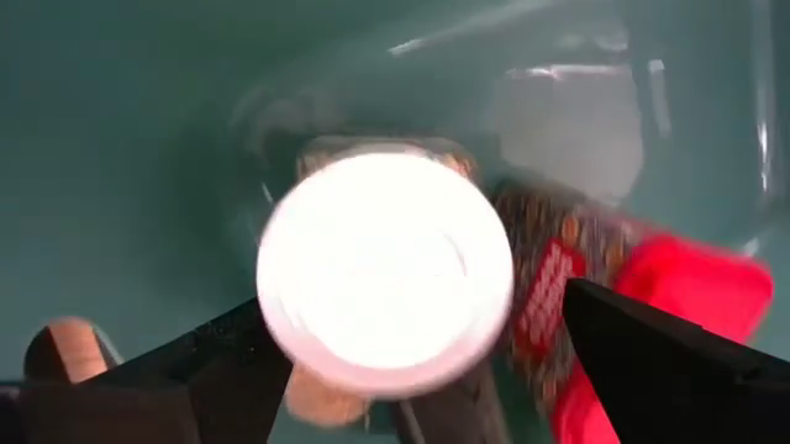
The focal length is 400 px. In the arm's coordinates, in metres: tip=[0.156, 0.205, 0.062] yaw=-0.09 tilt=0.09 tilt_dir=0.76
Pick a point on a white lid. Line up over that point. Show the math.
White lid: pixel (385, 263)
Where the gripper would land: (412, 226)
Offset right in the image ≈ -0.014 m
Offset up in the image ≈ 0.024 m (as if seen from straight overhead; perspective puts the point's pixel below the landing spot)
Image right, in the arm's axes = (cos(yaw), sin(yaw)) = (cos(-0.09), sin(-0.09)) = (0.996, -0.090)
Image up, in the arm's axes = (-sin(yaw), cos(yaw)) = (0.090, 0.996)
Move = offset right × image right + offset up × image up = -0.014 × (0.996, -0.090) + 0.024 × (0.090, 0.996) = (-0.012, 0.025) m
New position = tip + move = (0.156, 0.205) + (-0.012, 0.025) = (0.144, 0.230) m
Distance to move = √((-0.012)² + 0.025²) = 0.028 m
Lined up before the move (within 0.02 m)? 0.028 ≥ 0.02, so no
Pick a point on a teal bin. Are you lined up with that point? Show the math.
Teal bin: pixel (607, 96)
Where the gripper would land: (412, 226)
Offset right in the image ≈ 0.082 m
Offset up in the image ≈ 0.055 m
Image right, in the arm's axes = (cos(yaw), sin(yaw)) = (cos(-0.09), sin(-0.09)) = (0.996, -0.090)
Image up, in the arm's axes = (-sin(yaw), cos(yaw)) = (0.090, 0.996)
Move = offset right × image right + offset up × image up = 0.082 × (0.996, -0.090) + 0.055 × (0.090, 0.996) = (0.087, 0.047) m
New position = tip + move = (0.156, 0.205) + (0.087, 0.047) = (0.243, 0.252) m
Distance to move = √(0.087² + 0.047²) = 0.099 m
Lined up (within 0.02 m)? 0.099 ≥ 0.02, so no
